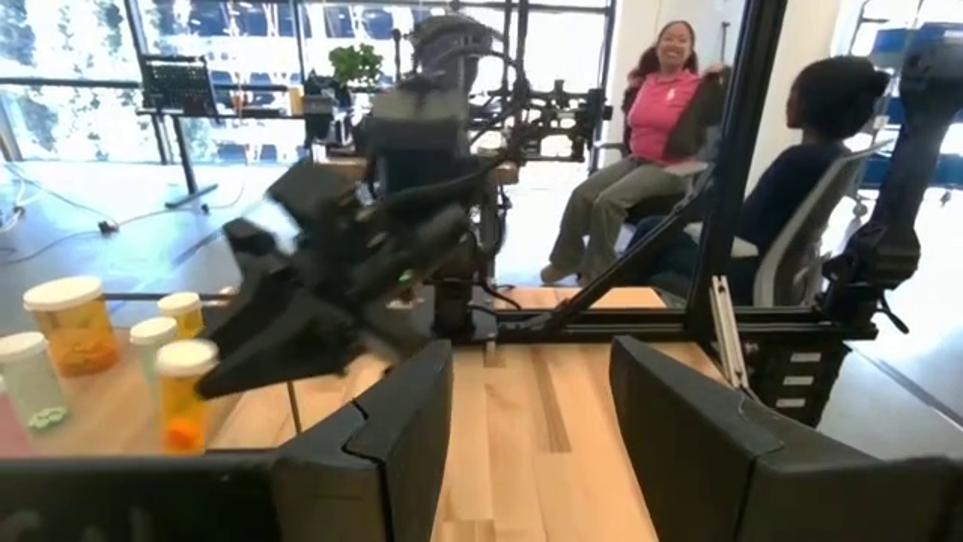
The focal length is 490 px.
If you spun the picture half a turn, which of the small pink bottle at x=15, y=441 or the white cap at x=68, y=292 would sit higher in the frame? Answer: the small pink bottle
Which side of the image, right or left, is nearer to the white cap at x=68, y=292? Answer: left
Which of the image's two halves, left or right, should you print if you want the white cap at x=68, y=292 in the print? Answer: left
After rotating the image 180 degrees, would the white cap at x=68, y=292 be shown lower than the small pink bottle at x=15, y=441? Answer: yes
